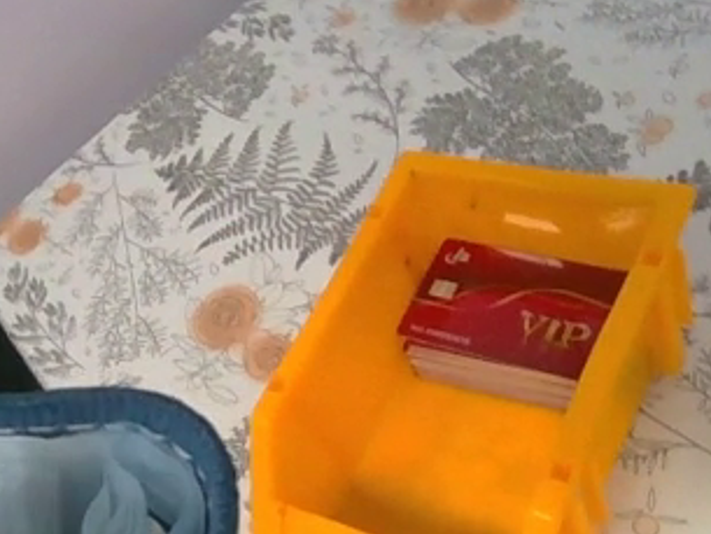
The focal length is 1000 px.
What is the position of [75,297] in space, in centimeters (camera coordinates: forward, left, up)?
(57.7, 16.6, -1.7)

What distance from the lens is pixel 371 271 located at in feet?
1.416

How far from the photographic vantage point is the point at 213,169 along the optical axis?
60.8 cm

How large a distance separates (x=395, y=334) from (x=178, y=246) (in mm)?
174

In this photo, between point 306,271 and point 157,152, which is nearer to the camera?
point 306,271

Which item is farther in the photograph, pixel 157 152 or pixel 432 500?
pixel 157 152

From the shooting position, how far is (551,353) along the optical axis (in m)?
0.429

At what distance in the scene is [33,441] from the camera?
0.092 metres

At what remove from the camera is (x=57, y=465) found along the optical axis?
9.2 centimetres

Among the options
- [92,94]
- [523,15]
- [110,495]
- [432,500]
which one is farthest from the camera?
[92,94]

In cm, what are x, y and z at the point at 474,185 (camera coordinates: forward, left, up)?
(44.0, -4.6, 3.3)

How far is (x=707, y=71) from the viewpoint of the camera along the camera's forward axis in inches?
21.15

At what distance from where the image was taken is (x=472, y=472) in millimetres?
437

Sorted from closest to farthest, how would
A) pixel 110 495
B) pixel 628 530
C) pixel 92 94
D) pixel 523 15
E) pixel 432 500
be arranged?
pixel 110 495
pixel 628 530
pixel 432 500
pixel 523 15
pixel 92 94

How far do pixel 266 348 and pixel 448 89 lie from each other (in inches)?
7.18

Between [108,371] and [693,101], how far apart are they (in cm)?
32.0

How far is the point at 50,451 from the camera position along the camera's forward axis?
0.301 ft

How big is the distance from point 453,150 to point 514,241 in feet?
0.378

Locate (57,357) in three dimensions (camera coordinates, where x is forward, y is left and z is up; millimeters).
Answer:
(553, 171, -52)

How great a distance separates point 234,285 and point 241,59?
7.42 inches

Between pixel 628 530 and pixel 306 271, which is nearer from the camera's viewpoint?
pixel 628 530

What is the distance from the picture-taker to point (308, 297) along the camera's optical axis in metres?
0.525

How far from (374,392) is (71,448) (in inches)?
14.33
